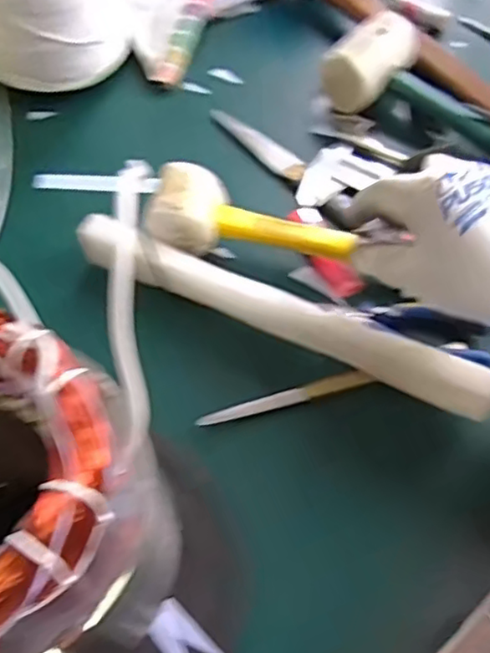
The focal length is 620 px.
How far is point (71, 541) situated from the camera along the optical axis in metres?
0.204

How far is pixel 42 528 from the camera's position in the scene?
198mm

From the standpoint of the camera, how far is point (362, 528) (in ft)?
1.282

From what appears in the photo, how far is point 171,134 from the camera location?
54.8 centimetres

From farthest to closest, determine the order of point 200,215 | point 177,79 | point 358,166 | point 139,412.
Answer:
point 177,79
point 358,166
point 200,215
point 139,412

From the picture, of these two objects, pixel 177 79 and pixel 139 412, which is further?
pixel 177 79

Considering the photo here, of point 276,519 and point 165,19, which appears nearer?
point 276,519

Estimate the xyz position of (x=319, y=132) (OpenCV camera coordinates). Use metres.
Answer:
(0.062, -0.155, 0.552)

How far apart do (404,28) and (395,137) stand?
0.086 metres

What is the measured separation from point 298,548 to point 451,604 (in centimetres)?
10.6

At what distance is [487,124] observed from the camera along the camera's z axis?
520 mm

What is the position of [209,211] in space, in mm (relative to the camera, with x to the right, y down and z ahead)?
(-24, -78, 463)

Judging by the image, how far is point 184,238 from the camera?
446mm

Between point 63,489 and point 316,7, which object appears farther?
point 316,7

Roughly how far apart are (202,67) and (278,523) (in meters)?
0.408

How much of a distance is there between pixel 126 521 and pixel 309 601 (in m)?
0.173

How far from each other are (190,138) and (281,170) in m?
0.080

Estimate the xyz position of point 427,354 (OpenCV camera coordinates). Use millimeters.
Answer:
(115, 19, 391)

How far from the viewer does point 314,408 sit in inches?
16.06

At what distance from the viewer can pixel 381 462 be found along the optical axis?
40.4cm

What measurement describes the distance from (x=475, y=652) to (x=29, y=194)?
98.0 centimetres

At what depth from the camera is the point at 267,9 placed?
64.8cm

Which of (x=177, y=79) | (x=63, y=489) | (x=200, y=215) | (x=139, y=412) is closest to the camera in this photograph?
(x=63, y=489)
